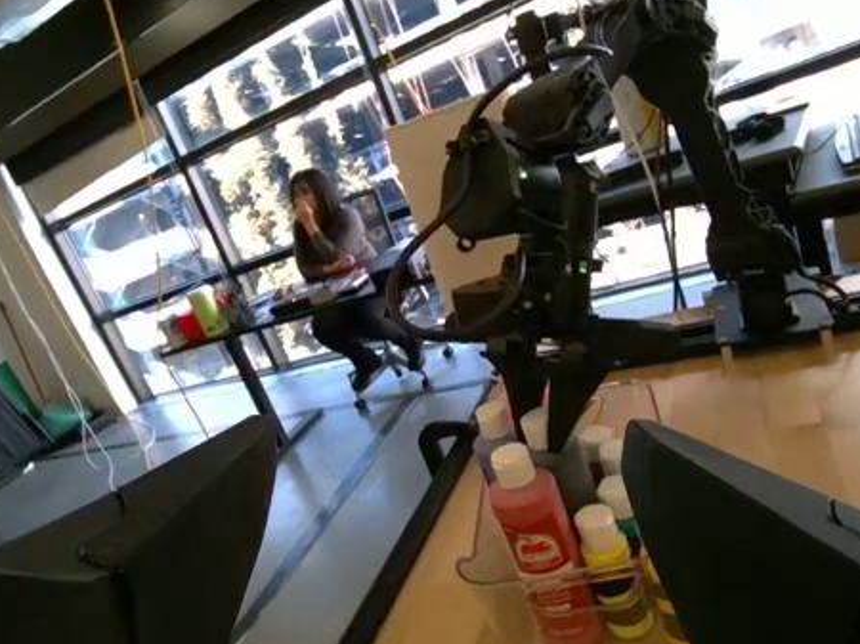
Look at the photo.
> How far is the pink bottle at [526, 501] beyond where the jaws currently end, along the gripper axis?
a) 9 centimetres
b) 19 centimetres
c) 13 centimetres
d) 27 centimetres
d) 27 centimetres
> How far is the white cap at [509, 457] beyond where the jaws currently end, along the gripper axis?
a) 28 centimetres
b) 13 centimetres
a) 28 centimetres
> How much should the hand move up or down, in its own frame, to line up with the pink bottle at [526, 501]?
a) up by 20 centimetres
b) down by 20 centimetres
b) down by 20 centimetres
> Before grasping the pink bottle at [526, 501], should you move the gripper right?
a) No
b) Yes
b) Yes
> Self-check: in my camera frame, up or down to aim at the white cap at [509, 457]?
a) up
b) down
b) down
